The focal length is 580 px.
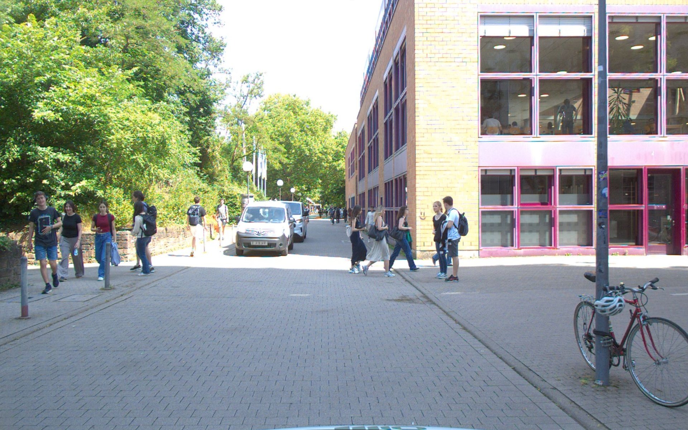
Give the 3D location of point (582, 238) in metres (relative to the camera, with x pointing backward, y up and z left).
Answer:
(-18.73, -0.82, -7.55)

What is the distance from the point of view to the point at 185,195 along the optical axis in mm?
24960

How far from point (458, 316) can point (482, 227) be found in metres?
10.2

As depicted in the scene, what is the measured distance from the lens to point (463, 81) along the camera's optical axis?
18.3 meters

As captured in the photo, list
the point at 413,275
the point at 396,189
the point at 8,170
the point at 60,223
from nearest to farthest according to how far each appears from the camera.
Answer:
the point at 60,223
the point at 413,275
the point at 8,170
the point at 396,189

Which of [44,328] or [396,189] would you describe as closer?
[44,328]

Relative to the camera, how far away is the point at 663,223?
68.1ft

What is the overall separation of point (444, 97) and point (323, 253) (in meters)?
6.84

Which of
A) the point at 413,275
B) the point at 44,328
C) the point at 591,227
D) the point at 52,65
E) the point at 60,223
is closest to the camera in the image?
the point at 44,328

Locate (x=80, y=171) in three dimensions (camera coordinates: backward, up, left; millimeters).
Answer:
(-17362, 1143, 8074)

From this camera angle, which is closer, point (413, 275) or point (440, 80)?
point (413, 275)

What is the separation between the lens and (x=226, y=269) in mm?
14761

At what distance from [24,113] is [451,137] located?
12.8 m

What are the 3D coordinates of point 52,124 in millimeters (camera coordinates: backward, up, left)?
(-16843, 2427, 8638)

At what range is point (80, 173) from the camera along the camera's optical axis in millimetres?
16998

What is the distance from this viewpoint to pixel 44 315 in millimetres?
8039

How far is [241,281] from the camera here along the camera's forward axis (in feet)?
41.4

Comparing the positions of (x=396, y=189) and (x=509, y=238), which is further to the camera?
(x=396, y=189)

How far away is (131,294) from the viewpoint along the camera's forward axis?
405 inches

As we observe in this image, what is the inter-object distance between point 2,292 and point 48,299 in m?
1.34

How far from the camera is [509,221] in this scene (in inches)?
732

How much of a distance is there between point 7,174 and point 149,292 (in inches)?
331

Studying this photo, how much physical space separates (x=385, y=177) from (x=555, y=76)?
10703 mm
